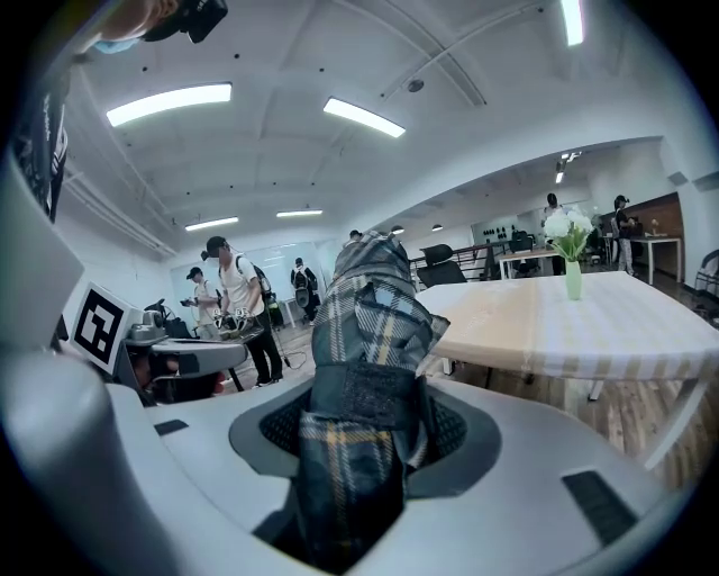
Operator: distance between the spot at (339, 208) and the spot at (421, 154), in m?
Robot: approx. 3.6 metres
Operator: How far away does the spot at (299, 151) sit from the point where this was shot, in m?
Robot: approx. 3.1 metres
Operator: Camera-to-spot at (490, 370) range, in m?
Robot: approx. 1.0 metres
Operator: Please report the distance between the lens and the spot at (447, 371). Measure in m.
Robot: approx. 1.3 metres
